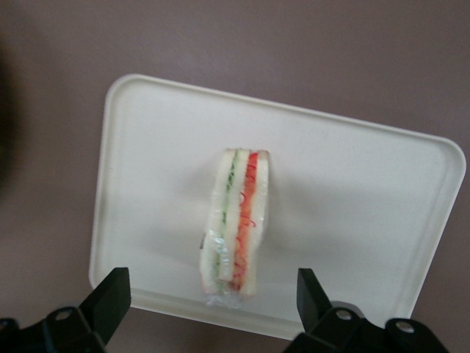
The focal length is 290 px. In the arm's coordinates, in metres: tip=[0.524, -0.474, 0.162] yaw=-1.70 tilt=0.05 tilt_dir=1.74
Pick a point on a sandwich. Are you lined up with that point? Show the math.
Sandwich: pixel (239, 223)
Where the gripper would land: (228, 220)
Gap right in the image: about 0.009 m
Gap up in the image: about -0.003 m
Image right, in the arm's axes = (cos(yaw), sin(yaw)) = (cos(-1.70), sin(-1.70)) = (-0.129, -0.992)
Image up, in the arm's axes = (-sin(yaw), cos(yaw)) = (0.992, -0.129)
Move = gap right * image right + gap up * image up = 0.009 * (-0.129, -0.992) + (-0.003) * (0.992, -0.129) = (-0.004, -0.009) m
Goal = tip + move = (0.524, -0.474) + (-0.004, -0.009) = (0.520, -0.483) m
Distance to move = sqrt((-0.004)^2 + (-0.009)^2) = 0.010 m
Lined up (within 0.02 m)? 0.010 < 0.02, so yes
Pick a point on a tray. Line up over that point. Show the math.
Tray: pixel (353, 191)
Where the gripper would land: (228, 220)
Gap right in the image: about 0.133 m
Gap up in the image: about 0.012 m
Image right, in the arm's axes = (cos(yaw), sin(yaw)) = (cos(-1.70), sin(-1.70)) = (-0.129, -0.992)
Image up, in the arm's axes = (-sin(yaw), cos(yaw)) = (0.992, -0.129)
Move = gap right * image right + gap up * image up = 0.133 * (-0.129, -0.992) + 0.012 * (0.992, -0.129) = (-0.005, -0.133) m
Goal = tip + move = (0.524, -0.474) + (-0.005, -0.133) = (0.519, -0.607) m
Distance to move = sqrt((-0.005)^2 + (-0.133)^2) = 0.133 m
Lined up to begin with (within 0.02 m)? 0.133 >= 0.02, so no
